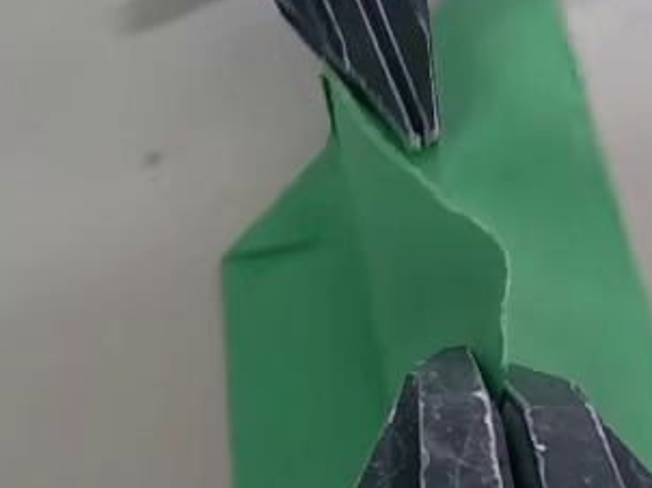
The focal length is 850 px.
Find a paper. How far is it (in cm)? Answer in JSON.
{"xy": [484, 240], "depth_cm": 11.4}
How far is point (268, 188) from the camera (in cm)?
17.2
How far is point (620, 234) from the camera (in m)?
0.144
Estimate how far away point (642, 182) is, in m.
0.149
